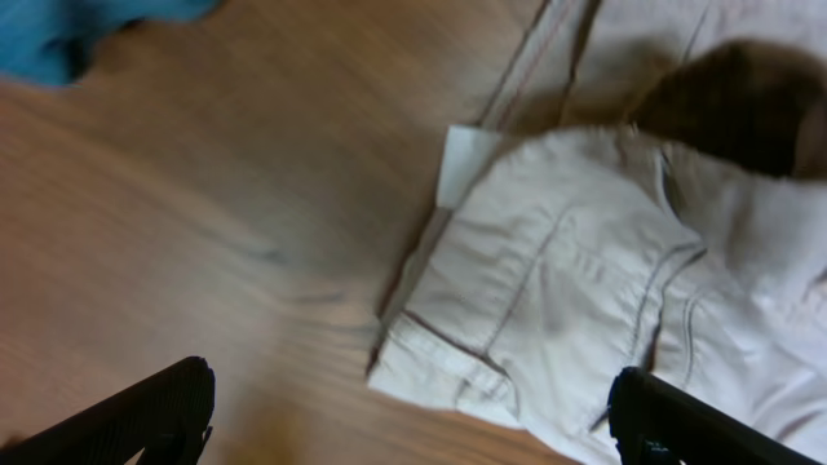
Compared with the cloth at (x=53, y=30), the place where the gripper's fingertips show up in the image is lower.
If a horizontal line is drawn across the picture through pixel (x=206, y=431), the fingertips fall above it.
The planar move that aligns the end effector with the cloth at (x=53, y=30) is 11.0 centimetres to the left and 7.2 centimetres up.
